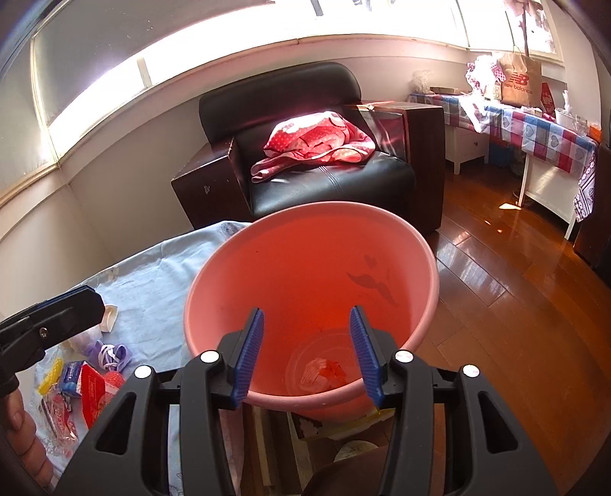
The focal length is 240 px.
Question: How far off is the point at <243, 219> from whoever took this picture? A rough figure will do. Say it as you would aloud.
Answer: six hundred sixty-five millimetres

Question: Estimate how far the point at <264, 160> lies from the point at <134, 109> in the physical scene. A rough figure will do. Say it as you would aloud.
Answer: eight hundred forty-one millimetres

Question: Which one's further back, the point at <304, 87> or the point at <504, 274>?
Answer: the point at <304, 87>

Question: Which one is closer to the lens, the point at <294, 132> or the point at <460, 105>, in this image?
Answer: the point at <294, 132>

